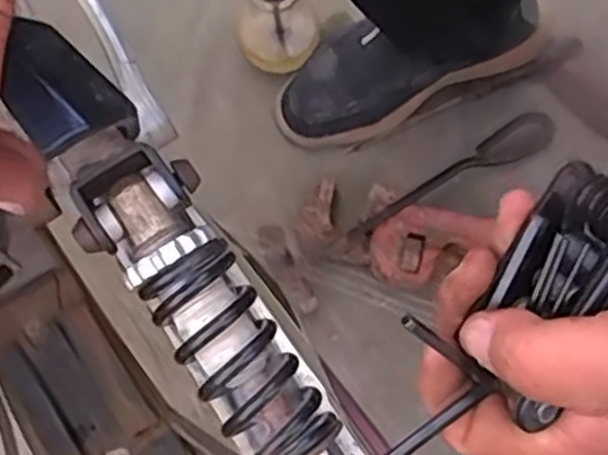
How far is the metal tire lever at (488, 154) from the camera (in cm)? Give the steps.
Opposite edges: (354, 238), (552, 119)
True span ≈ 21.3 cm
Span in the image = √((552 − 354)² + (238 − 119)²) = 231 px
Focal length ≈ 790 px
Depth = focal length × true span / span in the image = 790 × 21.3 / 231 = 72.8 cm
